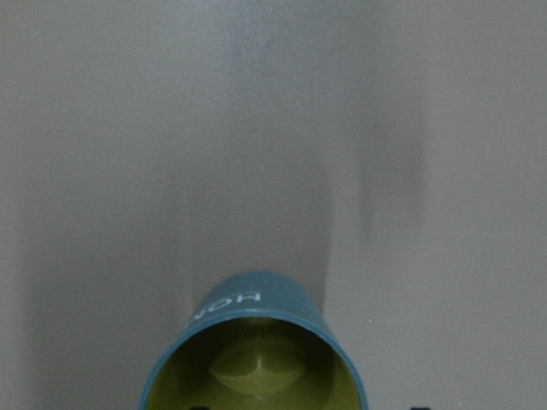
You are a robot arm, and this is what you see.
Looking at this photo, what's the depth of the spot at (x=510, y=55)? 241 mm
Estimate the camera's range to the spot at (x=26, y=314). 235 mm
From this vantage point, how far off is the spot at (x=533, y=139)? 243 mm
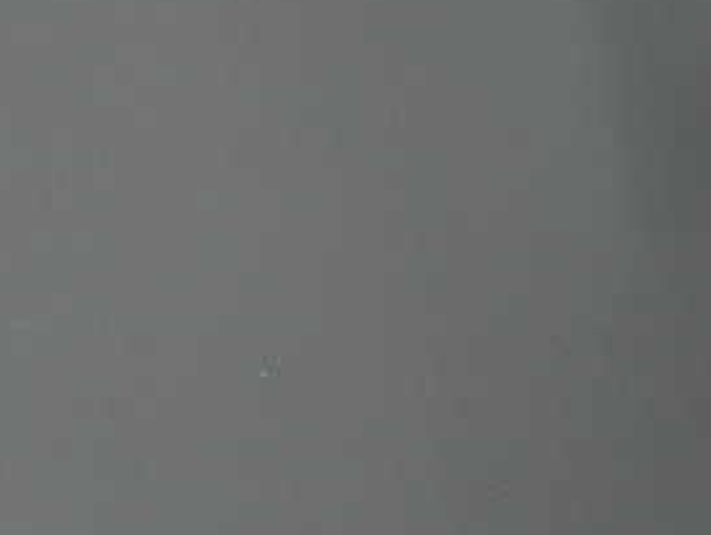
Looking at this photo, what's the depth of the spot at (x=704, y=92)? 412 mm
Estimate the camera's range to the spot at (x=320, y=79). 401 mm
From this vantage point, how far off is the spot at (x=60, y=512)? 374 mm
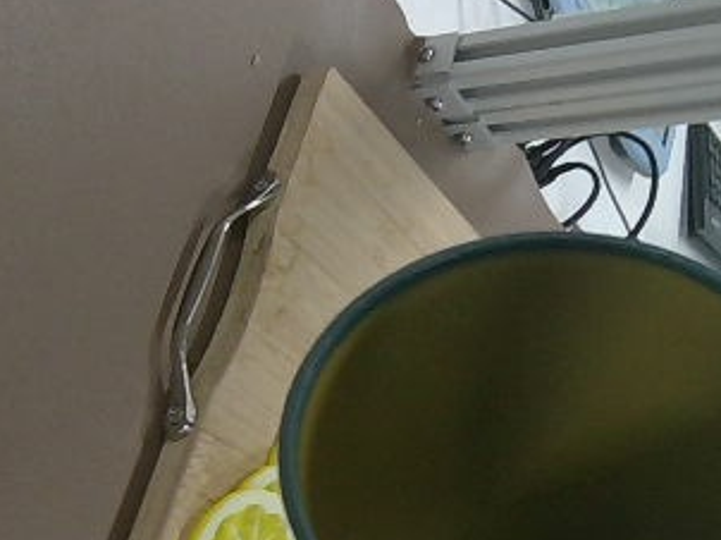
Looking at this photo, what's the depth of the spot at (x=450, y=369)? 186 mm
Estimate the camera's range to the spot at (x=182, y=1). 453 mm
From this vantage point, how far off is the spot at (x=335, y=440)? 178 mm
